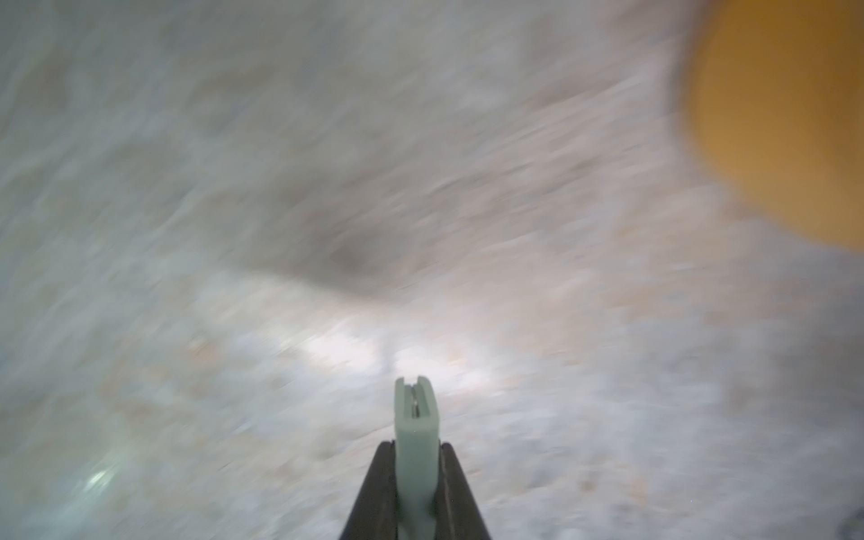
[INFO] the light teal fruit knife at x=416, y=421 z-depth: 0.072 m.
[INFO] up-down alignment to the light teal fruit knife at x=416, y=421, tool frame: 0.028 m up.
